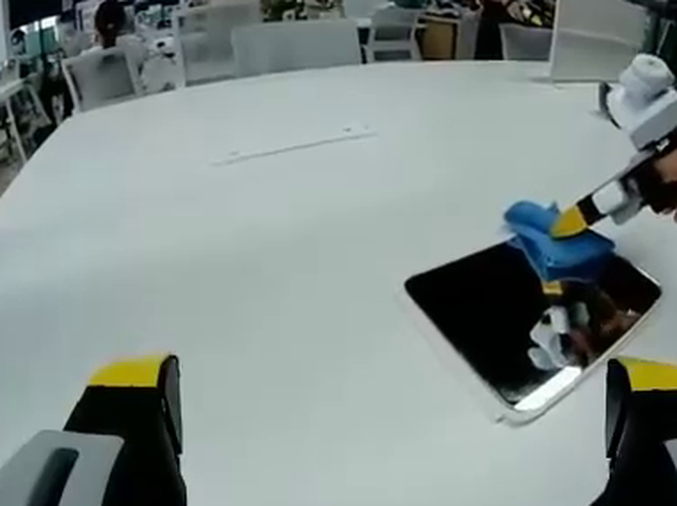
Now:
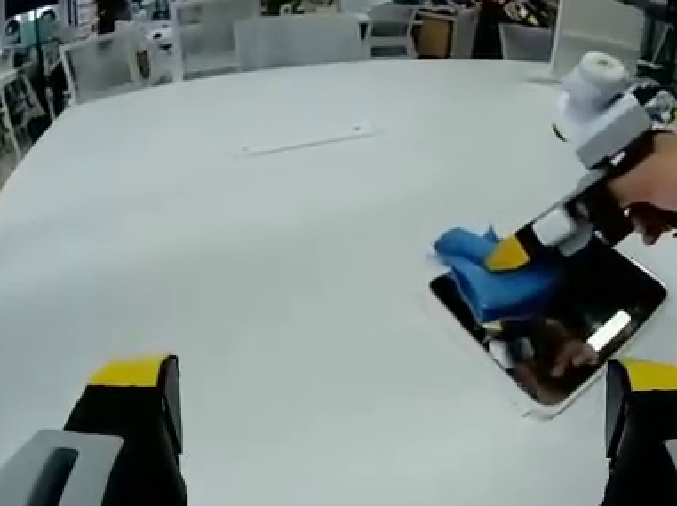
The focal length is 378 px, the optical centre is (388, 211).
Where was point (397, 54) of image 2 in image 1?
[400, 57]
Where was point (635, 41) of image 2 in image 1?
[638, 39]
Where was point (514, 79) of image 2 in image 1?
[515, 79]
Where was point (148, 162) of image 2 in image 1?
[147, 167]
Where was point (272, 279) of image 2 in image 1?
[258, 279]
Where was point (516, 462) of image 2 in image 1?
[494, 465]
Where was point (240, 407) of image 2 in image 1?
[220, 402]
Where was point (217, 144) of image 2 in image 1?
[214, 149]
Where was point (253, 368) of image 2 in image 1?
[234, 365]
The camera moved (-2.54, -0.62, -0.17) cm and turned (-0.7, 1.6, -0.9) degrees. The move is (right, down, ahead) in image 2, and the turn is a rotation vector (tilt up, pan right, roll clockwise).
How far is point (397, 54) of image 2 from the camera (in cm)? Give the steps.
Same point in image 1: (400, 57)
Lens distortion: too large to triangulate
Estimated depth ≈ 313.2 cm
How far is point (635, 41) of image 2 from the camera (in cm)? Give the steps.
Same point in image 1: (638, 39)
Lens distortion: too large to triangulate
Estimated depth ≈ 129.1 cm
